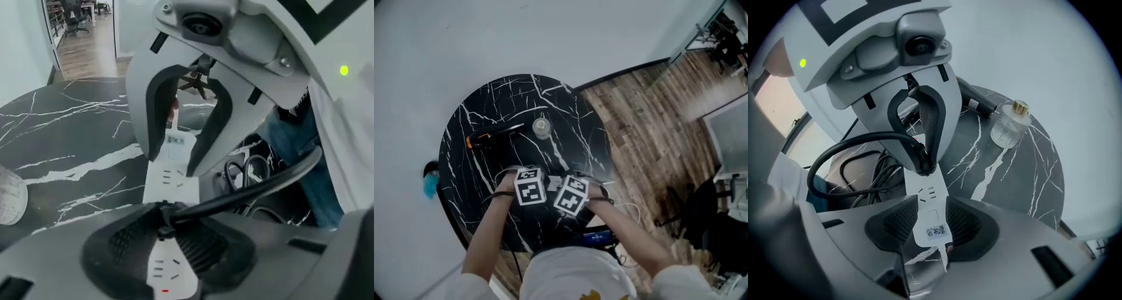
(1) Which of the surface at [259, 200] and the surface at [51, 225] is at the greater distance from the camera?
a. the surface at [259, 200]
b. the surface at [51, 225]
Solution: a. the surface at [259, 200]
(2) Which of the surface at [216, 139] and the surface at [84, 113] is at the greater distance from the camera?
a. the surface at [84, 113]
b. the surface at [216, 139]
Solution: a. the surface at [84, 113]
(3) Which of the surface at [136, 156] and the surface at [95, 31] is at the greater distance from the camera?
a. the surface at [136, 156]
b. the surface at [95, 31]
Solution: b. the surface at [95, 31]
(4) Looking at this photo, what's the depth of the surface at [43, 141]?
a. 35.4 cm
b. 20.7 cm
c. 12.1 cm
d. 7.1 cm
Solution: c. 12.1 cm
